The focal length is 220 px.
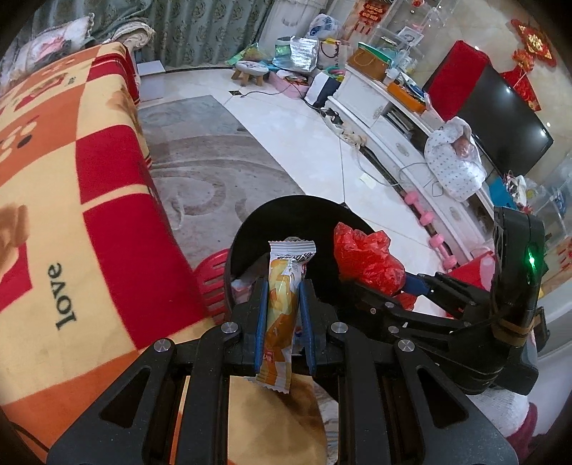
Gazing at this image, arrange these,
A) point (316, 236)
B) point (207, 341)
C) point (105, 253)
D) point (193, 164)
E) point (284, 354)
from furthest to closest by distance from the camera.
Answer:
1. point (193, 164)
2. point (316, 236)
3. point (105, 253)
4. point (284, 354)
5. point (207, 341)

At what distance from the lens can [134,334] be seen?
11.7 centimetres

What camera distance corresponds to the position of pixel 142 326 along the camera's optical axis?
0.401 ft

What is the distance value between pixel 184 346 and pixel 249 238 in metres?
0.19

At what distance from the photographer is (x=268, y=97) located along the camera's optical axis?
4.633 feet

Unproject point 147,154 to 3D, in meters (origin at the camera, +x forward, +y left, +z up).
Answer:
(0.436, 0.328, 0.191)

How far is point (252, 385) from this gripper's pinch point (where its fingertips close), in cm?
7.9

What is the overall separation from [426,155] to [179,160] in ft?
4.34

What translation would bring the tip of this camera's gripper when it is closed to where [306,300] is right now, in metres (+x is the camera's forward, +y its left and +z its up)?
(-0.033, -0.011, 0.004)

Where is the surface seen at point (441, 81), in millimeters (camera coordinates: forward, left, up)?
(963, -1119, 1081)

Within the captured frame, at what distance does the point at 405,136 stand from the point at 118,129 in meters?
1.49

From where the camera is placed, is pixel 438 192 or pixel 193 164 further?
pixel 438 192

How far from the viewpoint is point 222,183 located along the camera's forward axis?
2.761 ft

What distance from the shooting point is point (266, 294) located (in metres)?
0.10

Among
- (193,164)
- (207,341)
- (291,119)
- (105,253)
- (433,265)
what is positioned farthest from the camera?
(291,119)

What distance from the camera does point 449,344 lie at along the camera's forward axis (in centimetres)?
8.5

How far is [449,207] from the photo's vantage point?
3.553 feet

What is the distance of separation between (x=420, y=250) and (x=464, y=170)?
54.5cm

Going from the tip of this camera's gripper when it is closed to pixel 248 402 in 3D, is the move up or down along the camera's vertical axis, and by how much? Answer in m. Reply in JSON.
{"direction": "down", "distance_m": 0.085}

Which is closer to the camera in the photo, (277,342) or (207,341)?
(207,341)

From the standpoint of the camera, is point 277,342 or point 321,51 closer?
point 277,342

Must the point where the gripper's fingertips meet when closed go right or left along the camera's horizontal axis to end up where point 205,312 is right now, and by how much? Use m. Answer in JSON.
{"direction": "left", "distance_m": 0.060}

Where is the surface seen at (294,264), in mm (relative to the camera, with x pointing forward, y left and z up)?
(119, -6, -17)

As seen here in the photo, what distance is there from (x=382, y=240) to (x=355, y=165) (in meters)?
1.25

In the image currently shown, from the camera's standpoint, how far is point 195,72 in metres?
1.38

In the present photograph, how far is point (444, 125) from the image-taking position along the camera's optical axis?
36.79 inches

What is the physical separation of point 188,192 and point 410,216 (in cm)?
125.1
